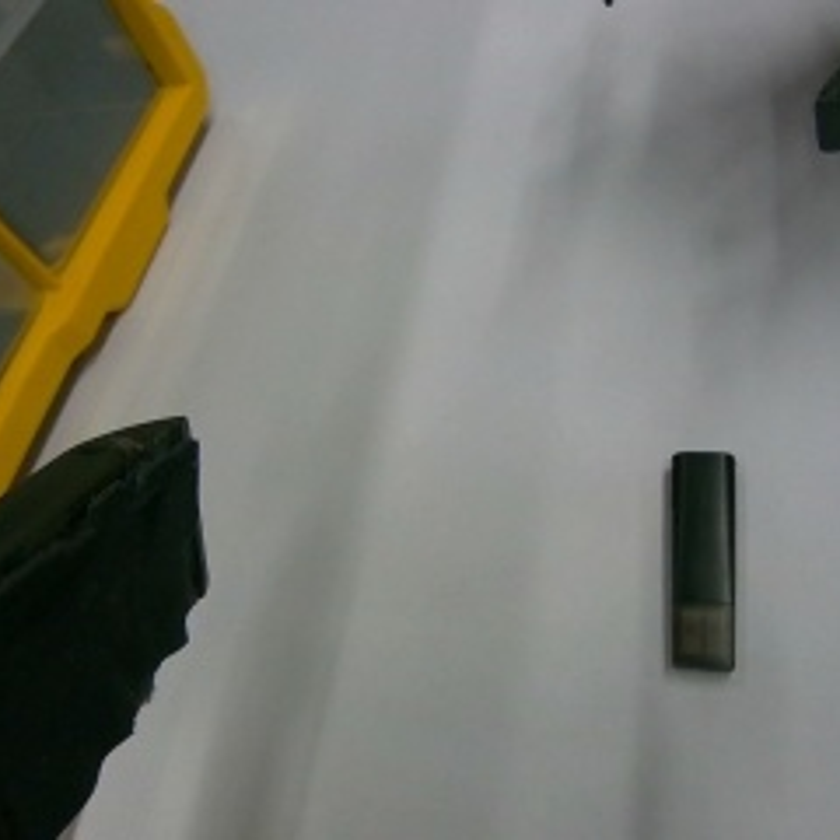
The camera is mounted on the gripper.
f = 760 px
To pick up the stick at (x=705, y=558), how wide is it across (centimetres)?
That'd be about 1.7 centimetres.
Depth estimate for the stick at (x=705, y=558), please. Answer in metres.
That's 0.206 metres.
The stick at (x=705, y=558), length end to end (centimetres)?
Best guess, 6.0 centimetres.
